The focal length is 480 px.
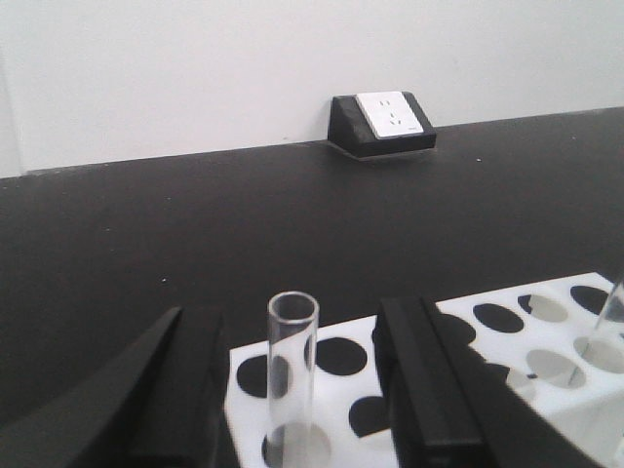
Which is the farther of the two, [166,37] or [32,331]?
[166,37]

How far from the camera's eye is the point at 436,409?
0.252 ft

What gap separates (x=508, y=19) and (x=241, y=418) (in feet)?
2.843

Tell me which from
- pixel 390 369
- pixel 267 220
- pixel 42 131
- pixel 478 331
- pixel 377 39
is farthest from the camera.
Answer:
pixel 377 39

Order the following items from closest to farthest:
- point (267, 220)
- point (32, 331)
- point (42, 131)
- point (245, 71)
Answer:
point (32, 331) → point (267, 220) → point (42, 131) → point (245, 71)

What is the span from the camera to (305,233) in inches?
19.25

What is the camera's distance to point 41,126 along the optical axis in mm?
561

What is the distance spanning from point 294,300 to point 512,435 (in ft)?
0.282

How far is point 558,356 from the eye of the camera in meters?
0.214

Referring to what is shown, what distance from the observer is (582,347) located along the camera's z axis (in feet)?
0.724

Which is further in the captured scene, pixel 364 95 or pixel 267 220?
pixel 364 95

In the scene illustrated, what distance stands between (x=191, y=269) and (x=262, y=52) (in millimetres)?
357

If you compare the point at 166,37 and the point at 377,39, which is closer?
the point at 166,37

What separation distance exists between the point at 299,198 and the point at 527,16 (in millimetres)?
597

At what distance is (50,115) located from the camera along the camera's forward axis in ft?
1.839

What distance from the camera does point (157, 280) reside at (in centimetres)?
40.0

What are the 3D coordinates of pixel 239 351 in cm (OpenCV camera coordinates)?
(-2.6, 5.8, 20.1)

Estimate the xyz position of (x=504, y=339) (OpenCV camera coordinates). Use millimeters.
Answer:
(92, 58, 220)

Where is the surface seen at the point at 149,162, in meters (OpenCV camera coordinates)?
(-0.199, -0.066, 0.626)

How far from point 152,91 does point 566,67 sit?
0.818m

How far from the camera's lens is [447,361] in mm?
88

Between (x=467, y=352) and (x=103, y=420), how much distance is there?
6.4cm

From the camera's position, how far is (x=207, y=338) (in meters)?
0.101
